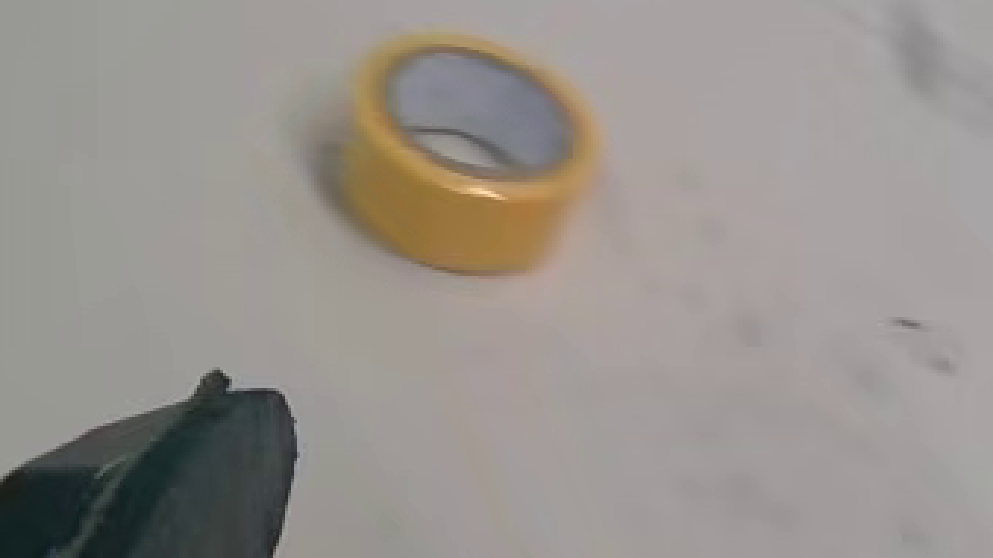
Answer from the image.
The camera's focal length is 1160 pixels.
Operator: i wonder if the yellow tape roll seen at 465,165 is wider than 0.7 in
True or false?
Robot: True.
